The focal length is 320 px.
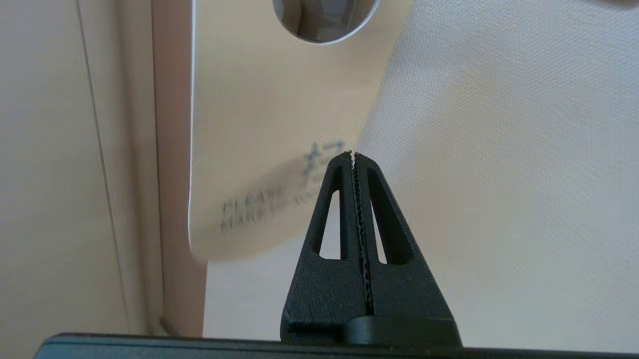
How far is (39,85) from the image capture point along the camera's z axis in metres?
0.385

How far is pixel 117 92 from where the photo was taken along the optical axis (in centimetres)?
45.8

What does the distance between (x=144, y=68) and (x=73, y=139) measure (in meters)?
0.141

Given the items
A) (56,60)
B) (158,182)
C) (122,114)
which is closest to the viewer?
(56,60)

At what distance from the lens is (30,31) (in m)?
0.351

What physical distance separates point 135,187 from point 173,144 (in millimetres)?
111

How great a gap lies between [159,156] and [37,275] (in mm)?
257

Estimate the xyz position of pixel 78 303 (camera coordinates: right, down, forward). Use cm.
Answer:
(-44.1, 22.5, 58.3)

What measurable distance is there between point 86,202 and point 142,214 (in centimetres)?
10.7

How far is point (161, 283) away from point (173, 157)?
378 millimetres

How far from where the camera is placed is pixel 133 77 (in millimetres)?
468

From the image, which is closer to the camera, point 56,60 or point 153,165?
point 56,60

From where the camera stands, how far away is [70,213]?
0.493m

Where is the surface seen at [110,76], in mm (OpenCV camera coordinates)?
(-286, -142, 437)

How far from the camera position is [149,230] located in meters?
0.638

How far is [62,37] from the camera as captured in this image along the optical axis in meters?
0.374

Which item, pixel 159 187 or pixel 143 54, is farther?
pixel 159 187

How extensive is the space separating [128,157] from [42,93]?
0.148m

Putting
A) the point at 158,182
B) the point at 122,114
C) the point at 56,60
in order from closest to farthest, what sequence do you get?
the point at 56,60
the point at 122,114
the point at 158,182

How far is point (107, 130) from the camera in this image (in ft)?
1.558

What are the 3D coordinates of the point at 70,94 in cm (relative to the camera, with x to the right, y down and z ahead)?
(-32.5, -11.1, 41.6)

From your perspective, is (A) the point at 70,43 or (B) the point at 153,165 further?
(B) the point at 153,165

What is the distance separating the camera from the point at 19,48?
0.353 meters
